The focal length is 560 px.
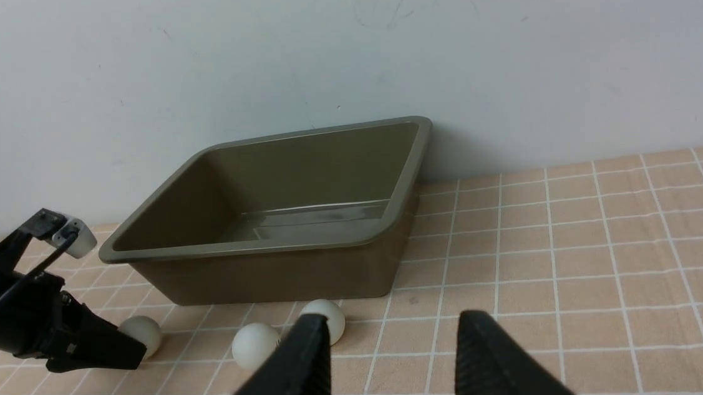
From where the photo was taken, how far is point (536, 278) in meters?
0.482

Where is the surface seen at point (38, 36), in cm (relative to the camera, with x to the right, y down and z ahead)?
(-37.3, -19.2, 69.6)

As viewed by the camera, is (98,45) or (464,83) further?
(98,45)

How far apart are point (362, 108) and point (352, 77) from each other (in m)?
0.038

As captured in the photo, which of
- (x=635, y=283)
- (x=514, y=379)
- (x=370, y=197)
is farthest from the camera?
(x=370, y=197)

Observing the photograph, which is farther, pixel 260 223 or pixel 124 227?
pixel 260 223

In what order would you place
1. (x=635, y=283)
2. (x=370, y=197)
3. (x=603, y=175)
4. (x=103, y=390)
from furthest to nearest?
(x=370, y=197), (x=603, y=175), (x=103, y=390), (x=635, y=283)

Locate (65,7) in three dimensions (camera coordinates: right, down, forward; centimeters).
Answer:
(-32.6, -21.7, 66.5)

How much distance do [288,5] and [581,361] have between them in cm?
44.2

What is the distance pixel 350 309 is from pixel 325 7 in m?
0.310

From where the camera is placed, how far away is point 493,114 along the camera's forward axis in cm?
61.3

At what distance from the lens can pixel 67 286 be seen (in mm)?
706

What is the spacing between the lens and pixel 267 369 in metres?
0.092

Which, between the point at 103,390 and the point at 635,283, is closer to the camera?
the point at 635,283

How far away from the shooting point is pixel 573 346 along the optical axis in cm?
41.0

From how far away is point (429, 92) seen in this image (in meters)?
0.617

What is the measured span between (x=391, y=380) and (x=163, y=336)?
0.833ft

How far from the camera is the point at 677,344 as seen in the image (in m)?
0.385

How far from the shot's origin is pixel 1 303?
1.398 ft

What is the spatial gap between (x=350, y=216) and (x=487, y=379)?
0.567 metres

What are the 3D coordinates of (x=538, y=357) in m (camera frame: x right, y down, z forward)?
(0.137, 0.118, 0.411)

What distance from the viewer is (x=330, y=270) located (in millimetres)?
498

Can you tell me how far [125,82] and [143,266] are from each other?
10.55 inches
